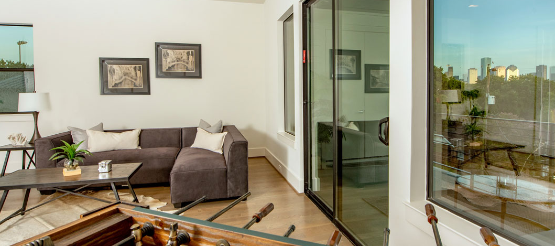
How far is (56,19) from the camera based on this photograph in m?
4.78

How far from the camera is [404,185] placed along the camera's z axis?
162cm

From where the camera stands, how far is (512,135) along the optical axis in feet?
3.66

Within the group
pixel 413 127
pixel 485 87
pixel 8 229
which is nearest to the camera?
pixel 485 87

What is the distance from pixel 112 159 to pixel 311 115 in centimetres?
245

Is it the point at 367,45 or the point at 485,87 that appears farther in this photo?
the point at 367,45

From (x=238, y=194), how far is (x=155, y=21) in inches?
132

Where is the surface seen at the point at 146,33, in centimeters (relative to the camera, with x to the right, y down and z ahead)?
(-208, -143, 511)

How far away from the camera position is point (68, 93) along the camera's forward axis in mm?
4866

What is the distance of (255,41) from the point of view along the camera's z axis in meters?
5.56

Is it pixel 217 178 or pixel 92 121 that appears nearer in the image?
pixel 217 178

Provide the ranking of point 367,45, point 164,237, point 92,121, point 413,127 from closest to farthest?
point 164,237 < point 413,127 < point 367,45 < point 92,121

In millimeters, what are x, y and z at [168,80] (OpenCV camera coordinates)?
(-1773, -690, 5211)

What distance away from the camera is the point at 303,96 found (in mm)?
3486

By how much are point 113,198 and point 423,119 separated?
10.5 ft

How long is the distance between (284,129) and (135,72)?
2567 mm

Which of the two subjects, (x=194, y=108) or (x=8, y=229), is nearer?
(x=8, y=229)

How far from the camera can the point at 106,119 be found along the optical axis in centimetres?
502

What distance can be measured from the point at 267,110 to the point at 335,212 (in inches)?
120

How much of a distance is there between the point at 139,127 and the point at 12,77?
6.12ft

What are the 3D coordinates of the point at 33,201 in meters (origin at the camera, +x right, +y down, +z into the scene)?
(-2.62, 0.84, 3.43)

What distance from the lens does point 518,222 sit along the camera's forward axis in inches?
43.0

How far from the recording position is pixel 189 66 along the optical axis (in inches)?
208
